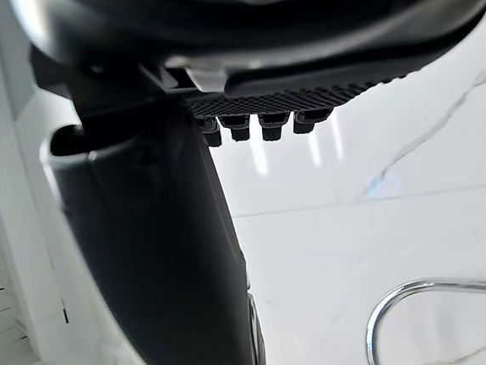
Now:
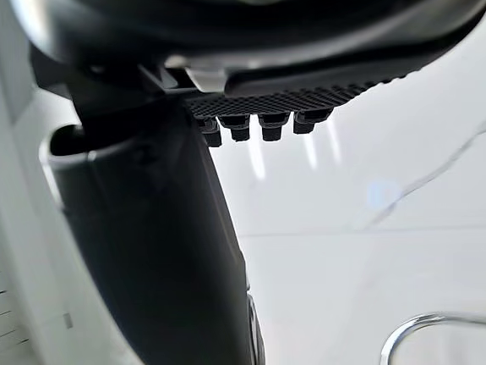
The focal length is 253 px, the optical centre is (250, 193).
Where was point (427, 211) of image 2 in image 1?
[415, 176]
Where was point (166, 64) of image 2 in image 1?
on the gripper
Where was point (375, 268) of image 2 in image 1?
[365, 240]
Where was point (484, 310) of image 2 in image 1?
[476, 275]
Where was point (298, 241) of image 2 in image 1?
[288, 217]
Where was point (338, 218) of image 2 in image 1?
[327, 190]
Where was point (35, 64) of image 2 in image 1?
on the gripper
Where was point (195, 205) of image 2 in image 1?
on the gripper
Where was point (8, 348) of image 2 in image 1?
[6, 344]
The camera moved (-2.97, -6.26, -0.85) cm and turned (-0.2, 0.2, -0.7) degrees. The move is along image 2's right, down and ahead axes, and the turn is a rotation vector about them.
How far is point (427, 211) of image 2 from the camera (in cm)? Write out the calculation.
Match in image 1: (415, 176)
Lens distortion: small
Without the rotation = (415, 176) rotated by (0.2, -0.2, 0.7) degrees = (414, 177)
Shift in y = 177 − 211 = -34 px
Pixels from centre = 177 − 193 = -16 px
Depth = (focal length × move down − pixels from centre × move ahead) / shift = (253 × (-6.26) − (-16) × (-0.85)) / (-34) = (-1583.78 − 13.6) / (-34) = -1597.38 / (-34) = 47.0 cm
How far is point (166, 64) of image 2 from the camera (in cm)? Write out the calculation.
Match in image 1: it moves with the camera, so can't triangulate
Estimated depth ≈ 5.2 cm
